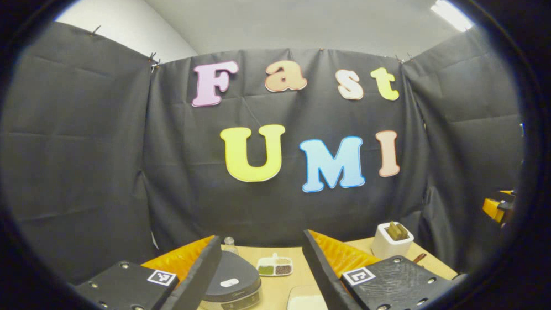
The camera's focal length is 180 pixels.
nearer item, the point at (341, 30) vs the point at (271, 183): The point at (271, 183).
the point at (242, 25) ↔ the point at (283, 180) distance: 123.5 inches.
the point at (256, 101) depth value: 38.7 inches.
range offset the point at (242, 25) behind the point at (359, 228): 53.7 inches.
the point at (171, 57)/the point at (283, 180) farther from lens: The point at (171, 57).
